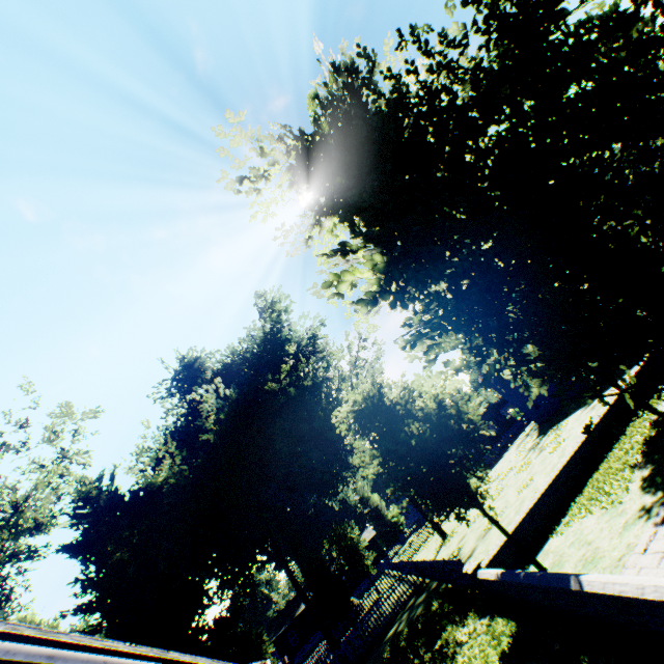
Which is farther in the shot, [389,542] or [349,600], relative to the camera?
[389,542]

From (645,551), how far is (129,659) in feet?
29.3

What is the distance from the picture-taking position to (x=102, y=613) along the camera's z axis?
82.1 feet

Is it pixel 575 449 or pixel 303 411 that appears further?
pixel 303 411

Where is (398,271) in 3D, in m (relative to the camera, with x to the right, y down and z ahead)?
(0.75, -0.68, 3.74)

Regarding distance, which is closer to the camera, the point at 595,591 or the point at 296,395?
the point at 595,591

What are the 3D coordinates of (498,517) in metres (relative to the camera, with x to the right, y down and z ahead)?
(9.20, 10.23, 18.34)

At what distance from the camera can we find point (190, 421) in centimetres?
3900

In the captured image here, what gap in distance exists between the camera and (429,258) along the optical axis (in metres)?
4.62

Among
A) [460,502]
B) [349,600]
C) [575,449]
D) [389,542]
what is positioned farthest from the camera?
[389,542]

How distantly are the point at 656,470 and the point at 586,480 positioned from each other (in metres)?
3.59

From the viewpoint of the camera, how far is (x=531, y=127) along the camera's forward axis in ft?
10.3

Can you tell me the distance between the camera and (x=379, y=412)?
38.2 ft

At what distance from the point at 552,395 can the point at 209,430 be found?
42877 mm

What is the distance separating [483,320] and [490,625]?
34.3 feet

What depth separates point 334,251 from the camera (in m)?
3.38

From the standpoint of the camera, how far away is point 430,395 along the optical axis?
1041 cm

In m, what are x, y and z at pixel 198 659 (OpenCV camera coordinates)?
(-1.87, 4.58, 4.65)

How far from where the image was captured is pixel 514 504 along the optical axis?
696 inches

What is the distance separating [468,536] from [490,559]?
11577 mm

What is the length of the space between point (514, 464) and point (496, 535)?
14305mm

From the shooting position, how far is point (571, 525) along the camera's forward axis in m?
10.1

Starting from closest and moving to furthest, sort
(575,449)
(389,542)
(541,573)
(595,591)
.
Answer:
(595,591), (541,573), (575,449), (389,542)
